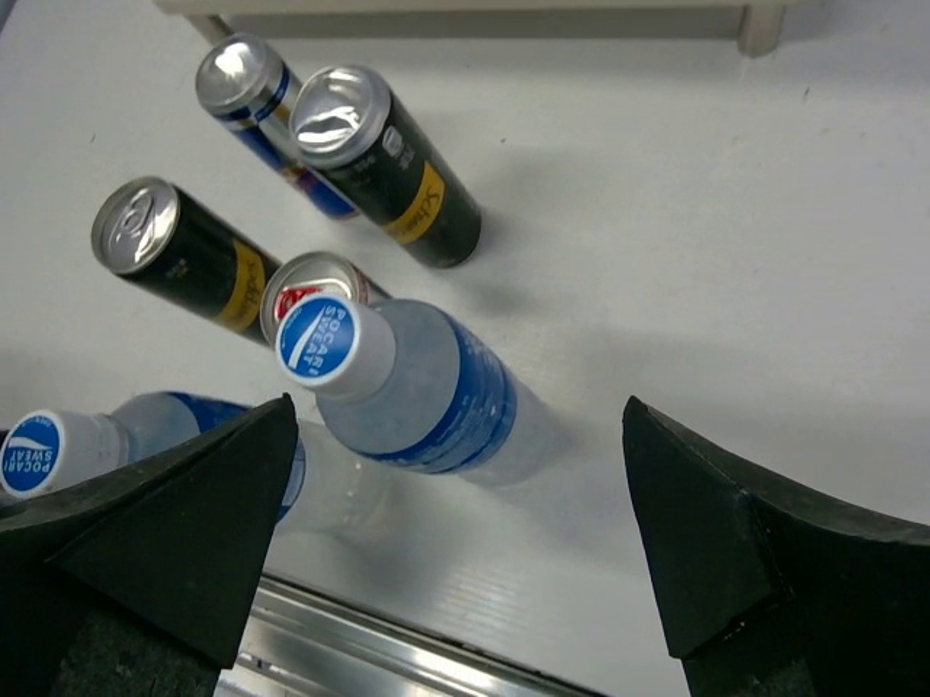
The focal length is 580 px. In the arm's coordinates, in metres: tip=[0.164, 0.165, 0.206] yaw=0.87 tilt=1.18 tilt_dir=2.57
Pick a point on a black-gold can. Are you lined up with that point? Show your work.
Black-gold can: at (156, 238)
Where the gripper would land, going straight down: (575, 468)
Offset right in the picture ≈ -0.178 m
Offset up in the picture ≈ 0.105 m
Picture right, in the arm's axes = (cos(yaw), sin(yaw)) = (cos(0.87), sin(0.87)) = (0.645, 0.764)
Picture up, in the arm's axes = (-sin(yaw), cos(yaw)) = (-0.764, 0.645)
Move = offset right * picture right + offset up * picture up = -0.178 * (0.645, 0.764) + 0.105 * (-0.764, 0.645) = (-0.195, -0.068) m
Target = tip + move = (0.164, 0.165) + (-0.195, -0.068) = (-0.031, 0.097) m
Distance to move = sqrt((-0.195)^2 + (-0.068)^2) = 0.207 m
Lined up (within 0.02 m)? 0.207 >= 0.02, so no
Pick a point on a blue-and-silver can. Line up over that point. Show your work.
Blue-and-silver can: at (247, 86)
Where the gripper would land, going straight down: (575, 468)
Offset right in the picture ≈ -0.146 m
Offset up in the picture ≈ 0.196 m
Picture right, in the arm's axes = (cos(yaw), sin(yaw)) = (cos(0.87), sin(0.87)) = (0.645, 0.764)
Picture up, in the arm's axes = (-sin(yaw), cos(yaw)) = (-0.764, 0.645)
Move = offset right * picture right + offset up * picture up = -0.146 * (0.645, 0.764) + 0.196 * (-0.764, 0.645) = (-0.244, 0.015) m
Target = tip + move = (0.164, 0.165) + (-0.244, 0.015) = (-0.080, 0.180) m
Distance to move = sqrt((-0.244)^2 + 0.015^2) = 0.244 m
Lined up to begin with (within 0.02 m)? 0.244 >= 0.02, so no
